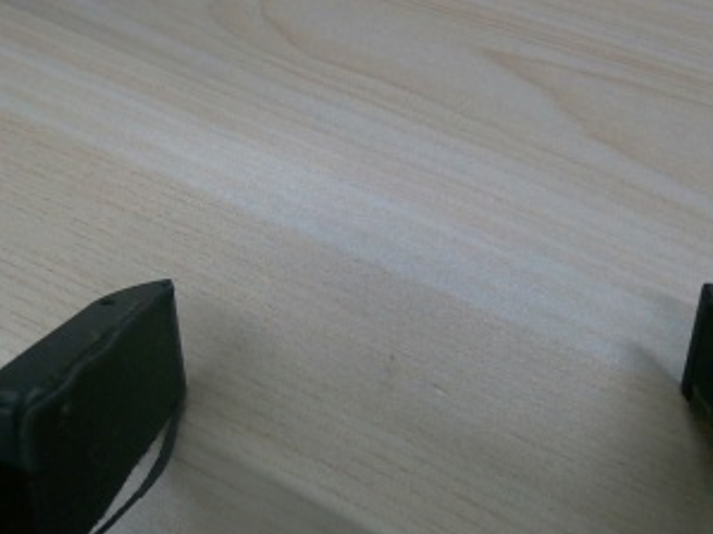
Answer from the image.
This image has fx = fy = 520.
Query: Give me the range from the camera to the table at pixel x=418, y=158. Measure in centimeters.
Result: The photo places the table at pixel x=418, y=158 at a depth of 12.2 centimetres.
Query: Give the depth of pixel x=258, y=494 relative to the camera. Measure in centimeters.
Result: The camera sees pixel x=258, y=494 at a depth of 9.1 centimetres.
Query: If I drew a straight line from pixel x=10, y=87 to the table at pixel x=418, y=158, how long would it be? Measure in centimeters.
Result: distance from pixel x=10, y=87 to the table at pixel x=418, y=158 is roughly 10.8 centimetres
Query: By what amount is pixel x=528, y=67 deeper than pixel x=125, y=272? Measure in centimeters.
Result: Relative to pixel x=125, y=272, pixel x=528, y=67 is further back by 2.1 centimetres.
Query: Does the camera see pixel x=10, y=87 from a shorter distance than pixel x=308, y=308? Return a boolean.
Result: False
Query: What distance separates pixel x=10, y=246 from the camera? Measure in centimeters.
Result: Measured from the camera, pixel x=10, y=246 is 11.6 centimetres away.
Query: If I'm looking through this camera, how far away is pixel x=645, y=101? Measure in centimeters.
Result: The depth of pixel x=645, y=101 is 12.6 centimetres.
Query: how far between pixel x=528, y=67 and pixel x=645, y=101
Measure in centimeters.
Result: The direct distance between pixel x=528, y=67 and pixel x=645, y=101 works out to 3.0 centimetres.
